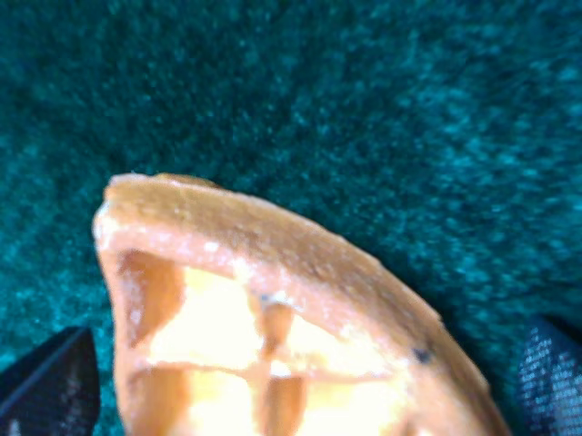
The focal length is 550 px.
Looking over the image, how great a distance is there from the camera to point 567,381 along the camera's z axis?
0.308 feet

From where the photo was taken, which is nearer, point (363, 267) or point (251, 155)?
point (363, 267)

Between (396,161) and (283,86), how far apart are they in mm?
29

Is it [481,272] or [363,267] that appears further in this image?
[481,272]

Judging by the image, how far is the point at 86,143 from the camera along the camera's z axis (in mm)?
125

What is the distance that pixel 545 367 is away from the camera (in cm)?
10.3

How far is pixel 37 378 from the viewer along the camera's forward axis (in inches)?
3.38

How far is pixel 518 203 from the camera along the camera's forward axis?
0.120 metres

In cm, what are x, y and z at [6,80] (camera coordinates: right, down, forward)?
(-6.3, -3.0, 12.4)

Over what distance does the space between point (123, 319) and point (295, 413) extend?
3.6 centimetres

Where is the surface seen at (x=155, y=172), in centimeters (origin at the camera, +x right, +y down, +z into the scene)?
(-3.1, -1.0, 12.6)

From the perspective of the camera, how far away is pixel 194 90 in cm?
12.1

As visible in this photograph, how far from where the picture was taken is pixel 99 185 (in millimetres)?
128

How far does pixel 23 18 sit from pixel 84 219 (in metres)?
0.045

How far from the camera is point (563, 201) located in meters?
0.119

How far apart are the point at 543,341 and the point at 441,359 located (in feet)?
0.074

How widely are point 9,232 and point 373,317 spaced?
0.298ft

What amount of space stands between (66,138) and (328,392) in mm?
80

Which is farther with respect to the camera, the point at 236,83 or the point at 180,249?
the point at 236,83

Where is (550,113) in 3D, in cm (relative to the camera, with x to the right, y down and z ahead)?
(5.3, -2.2, 11.5)

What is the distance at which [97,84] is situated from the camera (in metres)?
0.122
